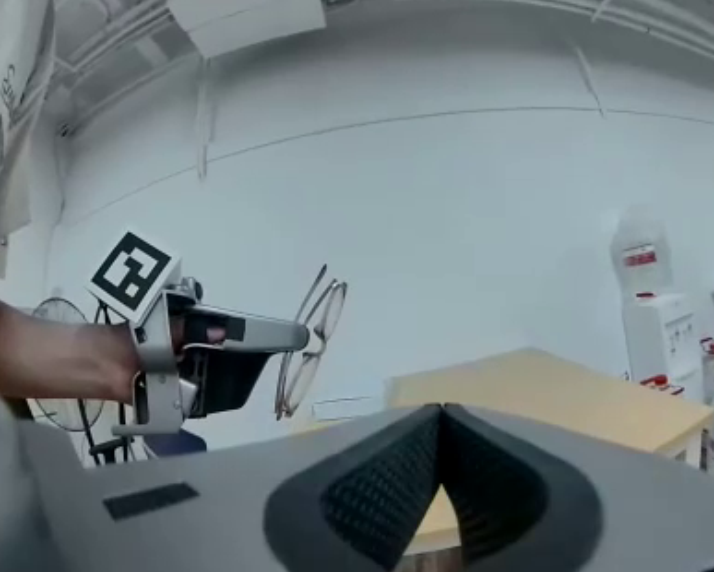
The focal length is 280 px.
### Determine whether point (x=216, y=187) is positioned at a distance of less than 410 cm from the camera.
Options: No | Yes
Yes

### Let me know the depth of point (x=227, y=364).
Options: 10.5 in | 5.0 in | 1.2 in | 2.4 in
10.5 in

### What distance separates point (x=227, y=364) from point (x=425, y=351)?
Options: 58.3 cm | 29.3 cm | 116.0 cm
116.0 cm

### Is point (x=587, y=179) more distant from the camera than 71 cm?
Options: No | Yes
Yes

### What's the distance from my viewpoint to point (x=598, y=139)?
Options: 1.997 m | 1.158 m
1.158 m

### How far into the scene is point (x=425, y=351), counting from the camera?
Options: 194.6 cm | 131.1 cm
131.1 cm

